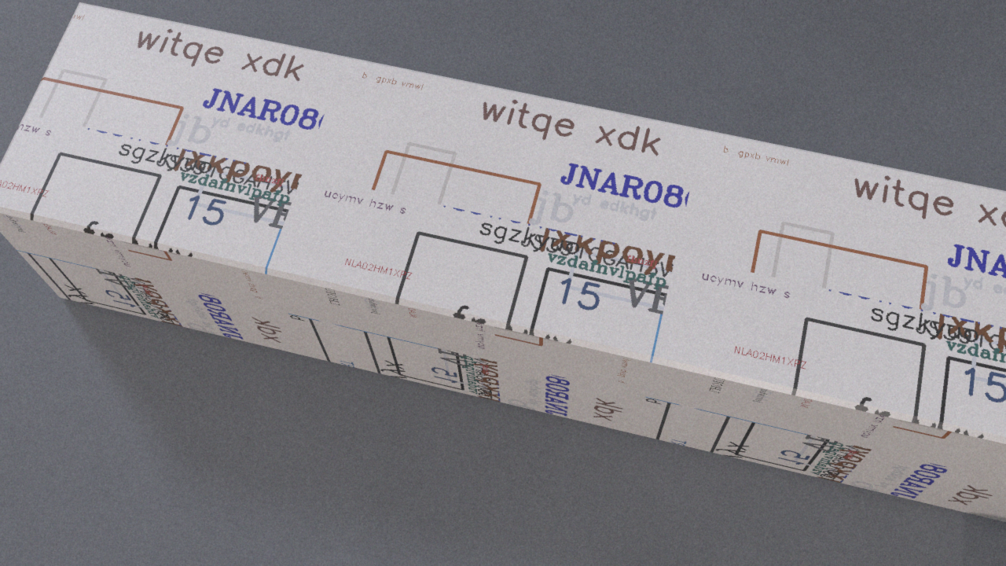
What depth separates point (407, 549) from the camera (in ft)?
0.686

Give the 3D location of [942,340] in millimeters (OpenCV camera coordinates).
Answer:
(67, 9, 182)

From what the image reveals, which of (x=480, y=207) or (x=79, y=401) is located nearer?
(x=480, y=207)

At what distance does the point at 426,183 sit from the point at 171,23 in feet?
0.185

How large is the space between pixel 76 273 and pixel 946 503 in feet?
0.523

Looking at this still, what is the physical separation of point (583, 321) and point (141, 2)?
0.136 m

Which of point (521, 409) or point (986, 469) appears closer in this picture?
point (986, 469)

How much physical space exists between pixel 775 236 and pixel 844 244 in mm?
11

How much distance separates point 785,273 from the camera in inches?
7.37

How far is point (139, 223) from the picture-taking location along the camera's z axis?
19.4cm

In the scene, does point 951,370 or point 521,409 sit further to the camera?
point 521,409

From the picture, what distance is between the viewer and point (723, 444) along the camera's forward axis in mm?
209

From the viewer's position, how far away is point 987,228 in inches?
7.46

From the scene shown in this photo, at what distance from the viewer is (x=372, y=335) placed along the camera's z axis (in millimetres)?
204

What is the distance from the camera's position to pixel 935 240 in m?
0.189

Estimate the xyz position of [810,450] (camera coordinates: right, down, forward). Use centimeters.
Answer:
(5.2, 2.8, 20.0)

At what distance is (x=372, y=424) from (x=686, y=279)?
0.067 metres

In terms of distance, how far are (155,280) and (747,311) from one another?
0.101 m

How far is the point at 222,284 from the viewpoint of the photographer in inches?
7.86

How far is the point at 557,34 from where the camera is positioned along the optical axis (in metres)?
0.253

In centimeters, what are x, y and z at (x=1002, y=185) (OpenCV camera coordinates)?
(9.9, -1.9, 23.6)
